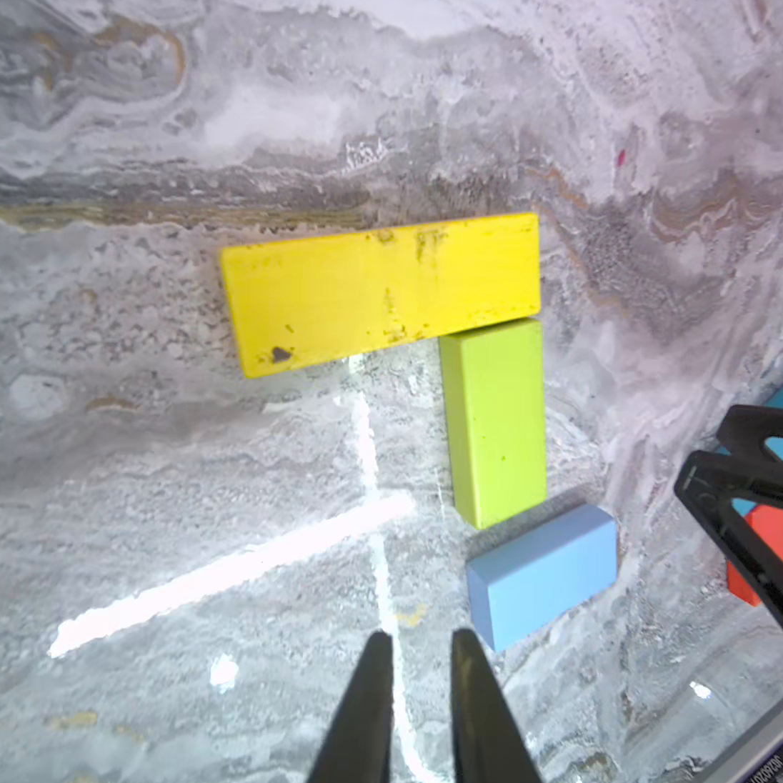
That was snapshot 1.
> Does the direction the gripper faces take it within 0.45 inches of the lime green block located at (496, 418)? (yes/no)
No.
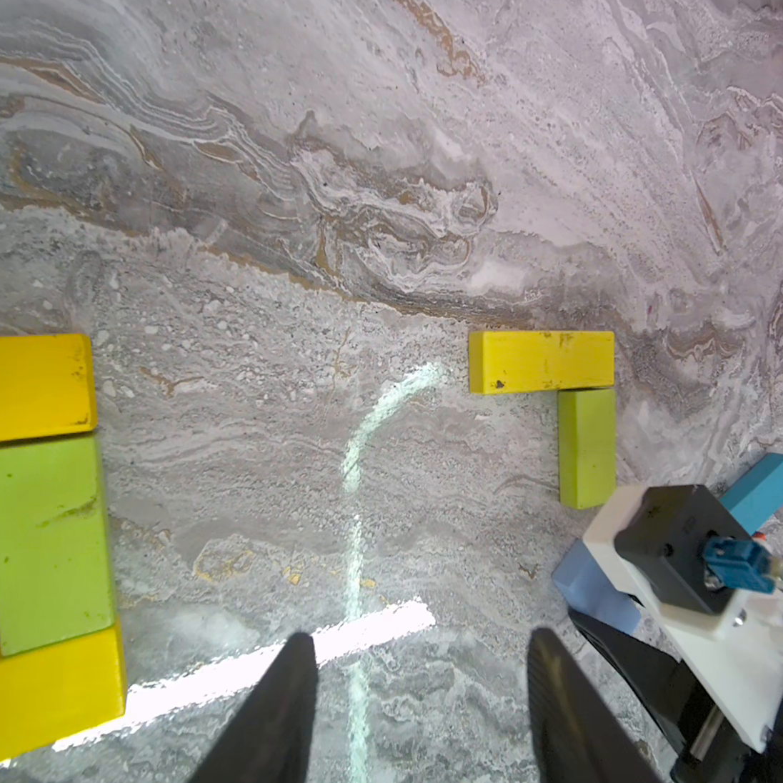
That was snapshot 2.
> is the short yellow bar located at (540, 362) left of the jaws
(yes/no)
No.
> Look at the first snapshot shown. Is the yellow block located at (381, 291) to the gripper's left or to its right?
Left.
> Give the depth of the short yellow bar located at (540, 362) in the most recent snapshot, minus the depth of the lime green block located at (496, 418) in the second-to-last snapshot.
3.8 inches.
